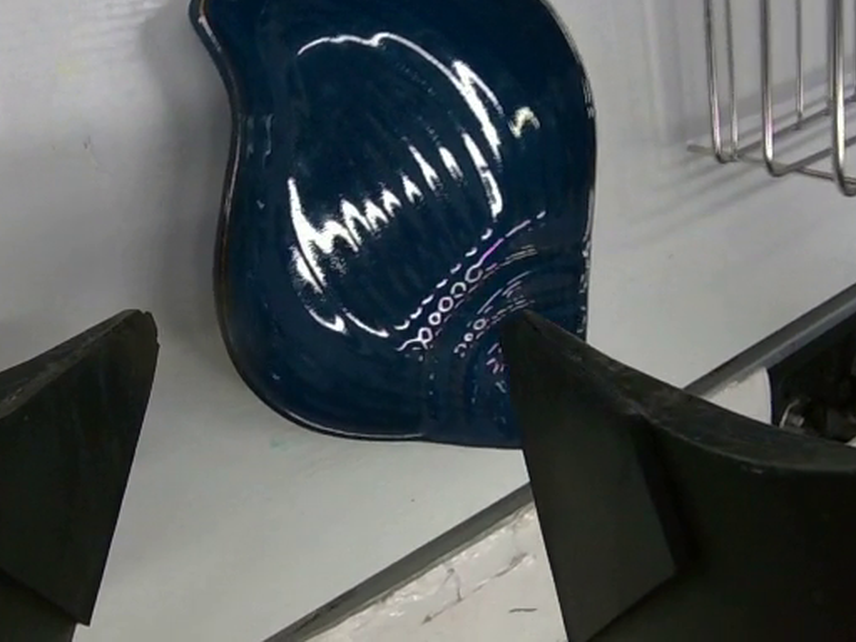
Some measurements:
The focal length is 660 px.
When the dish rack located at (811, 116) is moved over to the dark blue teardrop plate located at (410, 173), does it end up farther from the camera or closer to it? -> closer
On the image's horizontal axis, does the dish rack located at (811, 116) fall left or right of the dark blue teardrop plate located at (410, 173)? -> right
